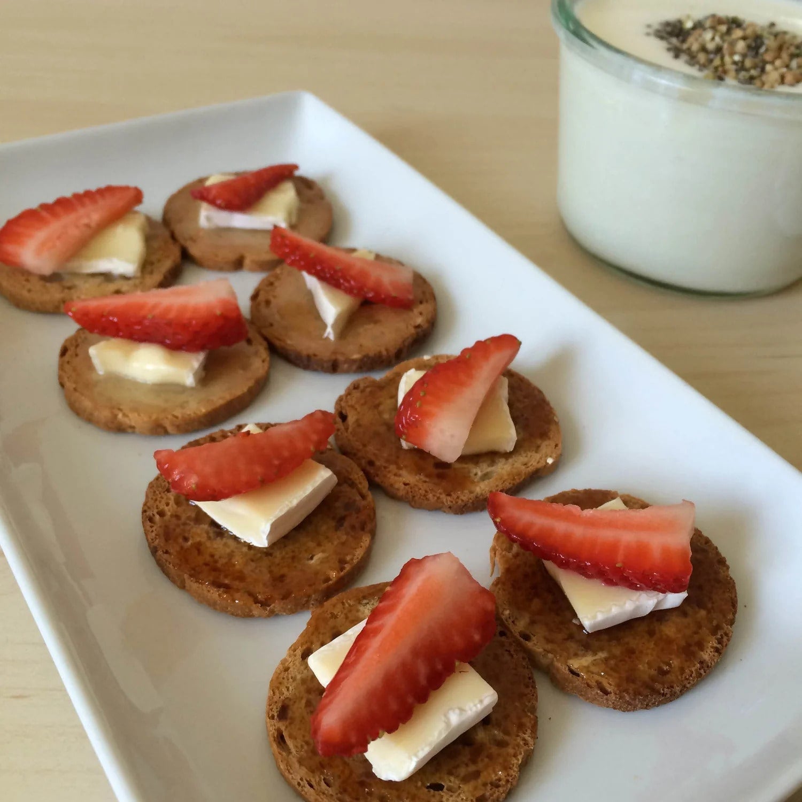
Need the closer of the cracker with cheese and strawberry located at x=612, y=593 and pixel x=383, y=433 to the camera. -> The cracker with cheese and strawberry located at x=612, y=593
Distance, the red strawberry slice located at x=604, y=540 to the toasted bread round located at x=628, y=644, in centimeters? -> 2.1 cm
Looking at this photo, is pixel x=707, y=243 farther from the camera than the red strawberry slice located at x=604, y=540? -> Yes
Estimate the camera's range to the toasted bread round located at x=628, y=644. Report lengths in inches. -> 9.5 in
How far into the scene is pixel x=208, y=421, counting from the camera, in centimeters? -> 28.7 cm
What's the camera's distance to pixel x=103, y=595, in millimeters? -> 246 mm
